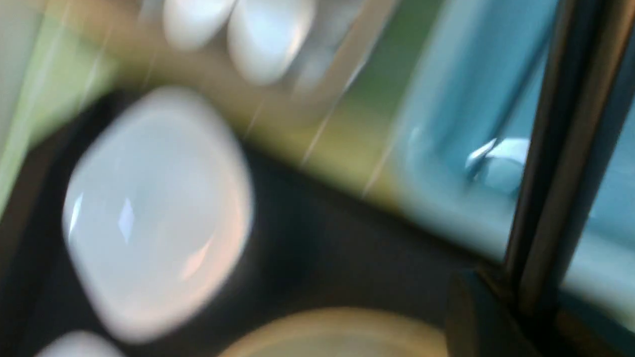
Is pixel 135,153 more than 20 centimeters from where the picture was taken?
Answer:
Yes.
Is pixel 359,330 more than 20 centimeters from where the picture was taken?
Answer:
Yes.
Is pixel 66,157 more than 20 centimeters from where the picture was taken?
Answer:
Yes.
Is pixel 413,277 more than 40 centimeters from where the picture was taken?
Answer:
No.
Is pixel 568,155 more than 4 centimeters from where the picture was taken?
Answer:
Yes.
Is pixel 352,240 more than 19 centimeters from where the picture was taken?
Answer:
Yes.
Checking: how far is pixel 307,204 from my camera right now in cm? Round it.
Answer:
31
I need the actual distance from pixel 413,277 to pixel 568,155, not the on-screen one. Use cm. Round it.
Answer:
22
